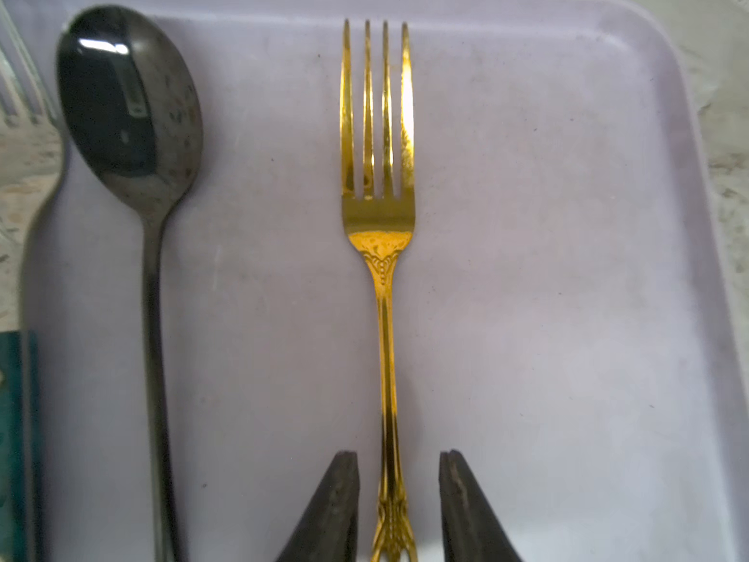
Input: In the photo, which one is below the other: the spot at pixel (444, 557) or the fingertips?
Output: the spot at pixel (444, 557)
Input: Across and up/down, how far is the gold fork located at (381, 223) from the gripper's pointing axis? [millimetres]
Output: 8 mm to the left, 53 mm up
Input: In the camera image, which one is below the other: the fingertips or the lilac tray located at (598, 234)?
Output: the fingertips
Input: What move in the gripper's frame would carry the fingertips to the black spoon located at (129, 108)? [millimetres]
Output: 82 mm to the left, 87 mm up, 46 mm forward
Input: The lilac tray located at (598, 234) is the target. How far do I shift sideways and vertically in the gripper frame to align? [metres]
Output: 0.075 m to the right, 0.046 m up
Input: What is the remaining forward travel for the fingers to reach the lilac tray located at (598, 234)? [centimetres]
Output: roughly 5.7 cm
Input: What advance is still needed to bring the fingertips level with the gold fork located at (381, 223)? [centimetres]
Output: roughly 4.6 cm
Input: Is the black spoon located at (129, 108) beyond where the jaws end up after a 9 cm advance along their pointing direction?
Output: no
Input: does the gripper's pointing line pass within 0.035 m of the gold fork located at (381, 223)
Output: no
